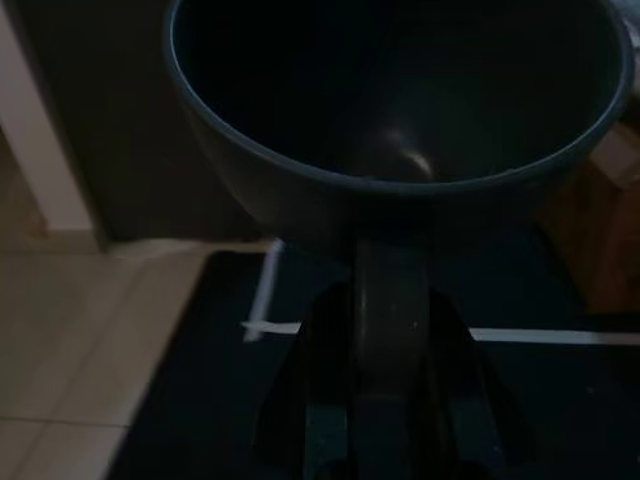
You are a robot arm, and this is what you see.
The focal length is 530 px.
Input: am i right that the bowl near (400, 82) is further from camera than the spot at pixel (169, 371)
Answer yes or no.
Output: no
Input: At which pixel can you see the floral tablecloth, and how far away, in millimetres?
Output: I can't spot any floral tablecloth.
